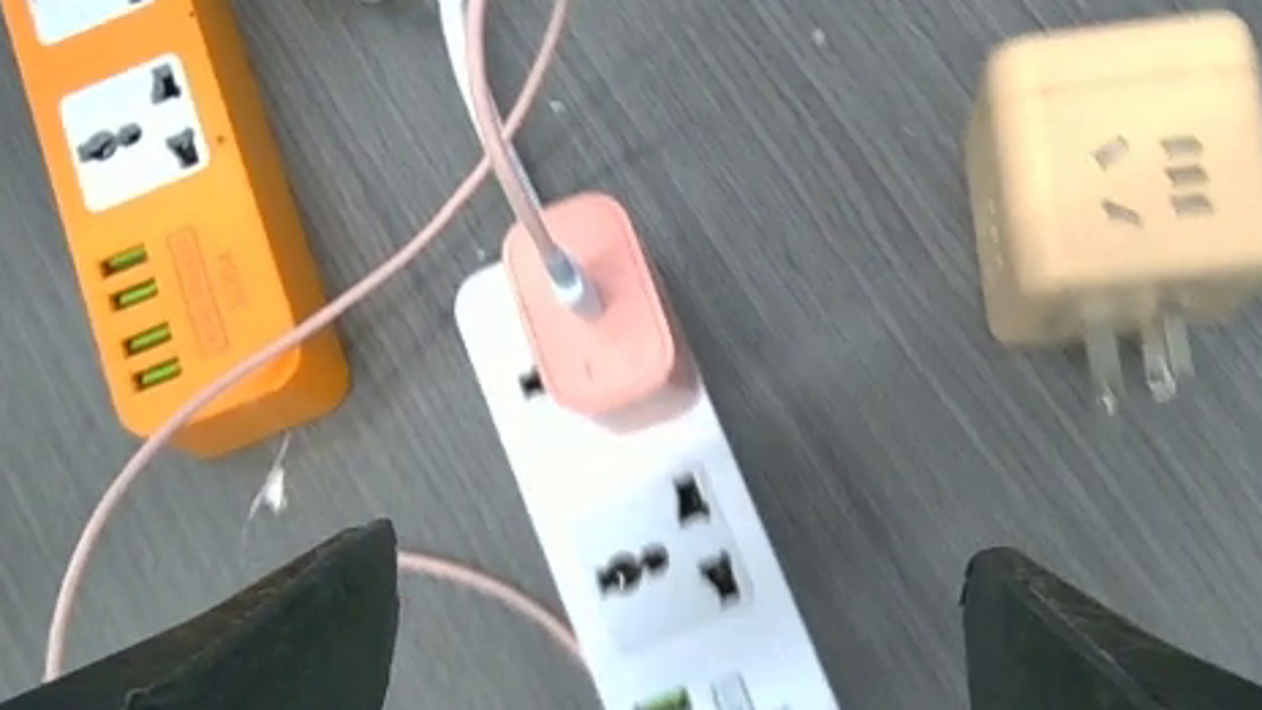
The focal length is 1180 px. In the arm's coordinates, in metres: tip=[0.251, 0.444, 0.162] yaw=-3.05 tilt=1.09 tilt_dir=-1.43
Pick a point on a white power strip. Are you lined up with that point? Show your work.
White power strip: pixel (664, 569)
Going straight down, the gripper lands at: (735, 614)
Offset right in the image ≈ -0.016 m
Offset up in the image ≈ 0.011 m
Image right, in the arm's axes = (cos(yaw), sin(yaw)) = (cos(-3.05), sin(-3.05)) = (-0.996, -0.091)
Image up, in the arm's axes = (-sin(yaw), cos(yaw)) = (0.091, -0.996)
Move = offset right × image right + offset up × image up = -0.016 × (-0.996, -0.091) + 0.011 × (0.091, -0.996) = (0.017, -0.009) m
New position = tip + move = (0.251, 0.444) + (0.017, -0.009) = (0.268, 0.435) m
Length of the move = √(0.017² + (-0.009)²) = 0.019 m
Lined up (within 0.02 m)? 0.019 < 0.02, so yes
